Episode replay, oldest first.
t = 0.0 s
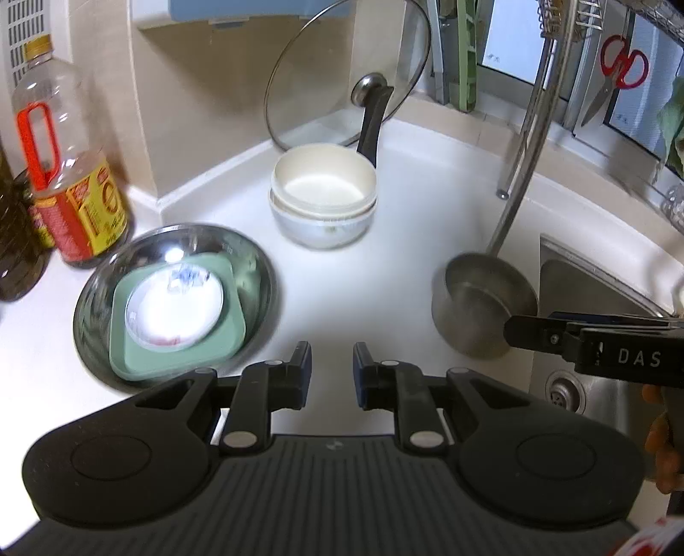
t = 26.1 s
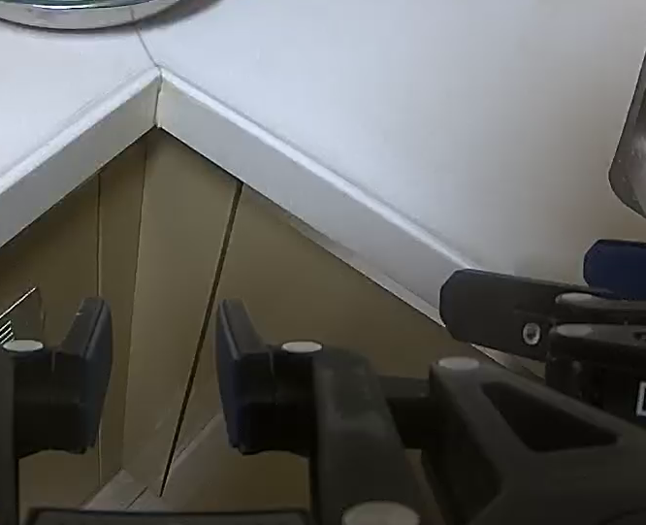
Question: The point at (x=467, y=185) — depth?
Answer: 37.3 cm.

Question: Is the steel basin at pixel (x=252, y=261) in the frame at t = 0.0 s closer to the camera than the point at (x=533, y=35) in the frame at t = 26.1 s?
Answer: Yes.

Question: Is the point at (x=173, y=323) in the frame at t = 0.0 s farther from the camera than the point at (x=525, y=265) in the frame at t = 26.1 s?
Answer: No.

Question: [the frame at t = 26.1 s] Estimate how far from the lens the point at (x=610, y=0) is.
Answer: 55.1 cm.

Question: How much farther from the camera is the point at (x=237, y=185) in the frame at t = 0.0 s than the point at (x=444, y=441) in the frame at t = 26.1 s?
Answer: 34.4 cm.

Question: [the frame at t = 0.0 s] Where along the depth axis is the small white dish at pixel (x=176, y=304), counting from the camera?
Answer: 30.0 cm.

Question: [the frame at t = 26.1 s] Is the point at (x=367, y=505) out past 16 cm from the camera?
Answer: No.

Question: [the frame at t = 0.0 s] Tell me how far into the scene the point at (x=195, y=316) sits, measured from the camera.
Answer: 29.0 cm.

